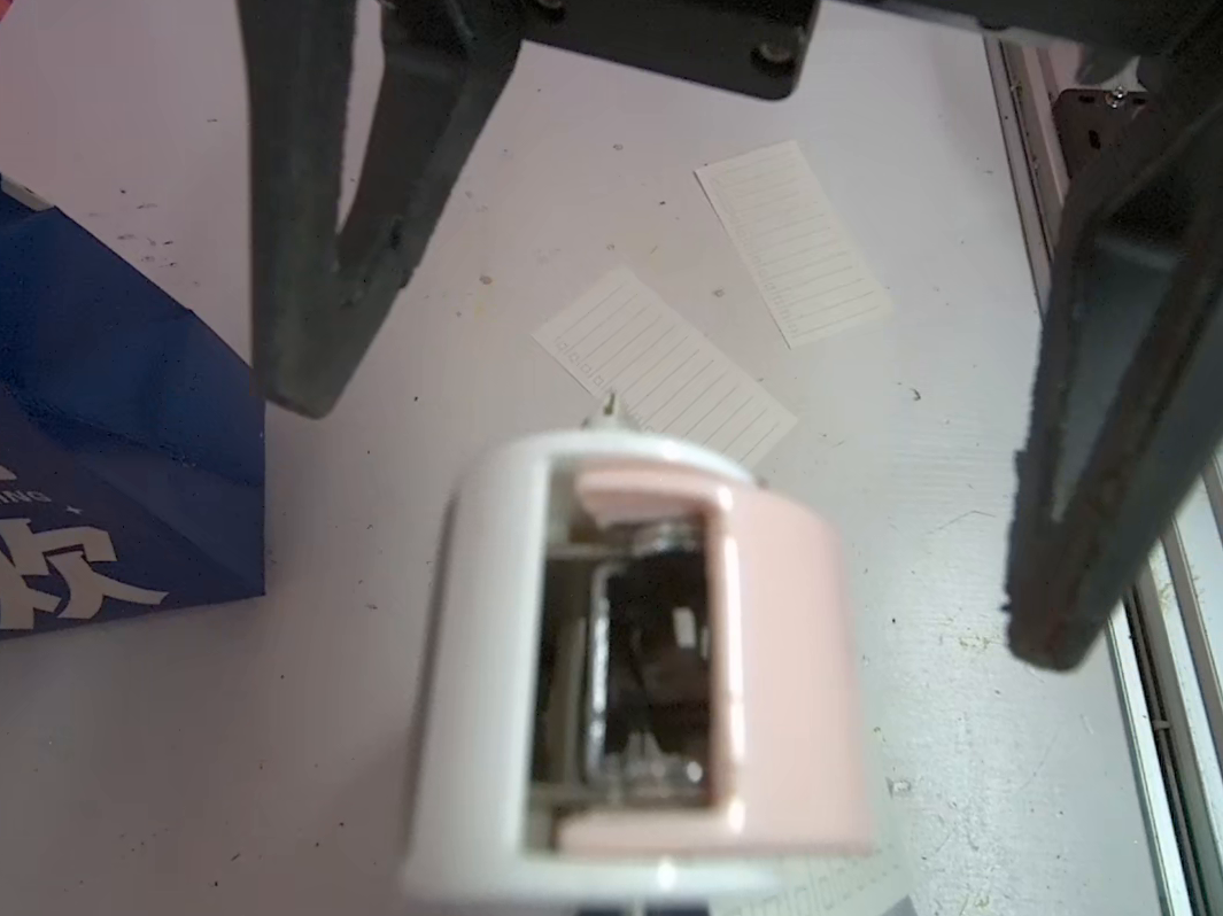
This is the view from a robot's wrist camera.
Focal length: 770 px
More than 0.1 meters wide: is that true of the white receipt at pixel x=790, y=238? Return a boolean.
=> false
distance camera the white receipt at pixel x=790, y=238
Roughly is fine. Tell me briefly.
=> Looks like 0.47 meters.
